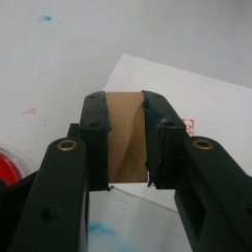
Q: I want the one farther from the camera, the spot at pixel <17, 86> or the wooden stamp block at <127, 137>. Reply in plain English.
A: The spot at pixel <17, 86> is farther.
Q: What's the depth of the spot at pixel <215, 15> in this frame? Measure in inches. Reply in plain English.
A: Depth: 8.2 inches.
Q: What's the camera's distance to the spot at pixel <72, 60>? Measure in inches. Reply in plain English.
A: Depth: 7.6 inches.
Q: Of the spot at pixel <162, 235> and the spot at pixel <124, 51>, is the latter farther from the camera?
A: Yes
